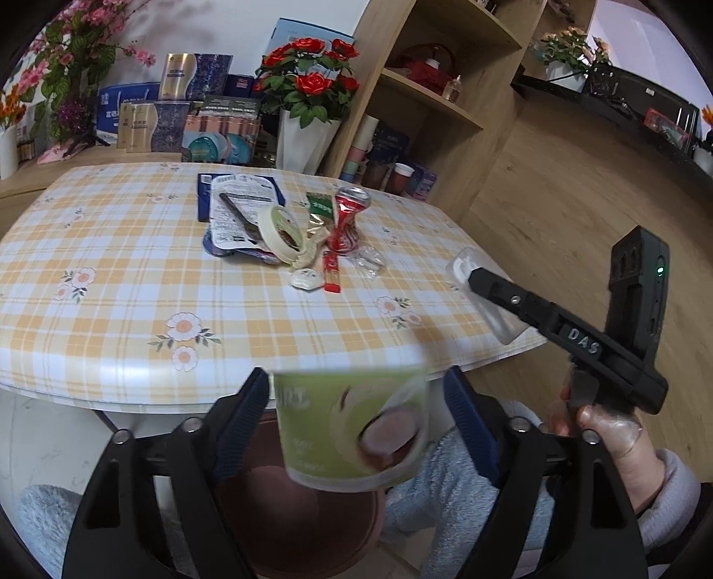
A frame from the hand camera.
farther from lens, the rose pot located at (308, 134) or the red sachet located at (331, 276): rose pot
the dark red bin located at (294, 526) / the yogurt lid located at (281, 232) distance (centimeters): 54
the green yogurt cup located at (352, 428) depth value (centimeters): 9
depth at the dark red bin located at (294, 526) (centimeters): 39
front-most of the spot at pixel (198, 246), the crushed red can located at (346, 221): spot at pixel (198, 246)
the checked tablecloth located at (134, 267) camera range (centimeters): 26
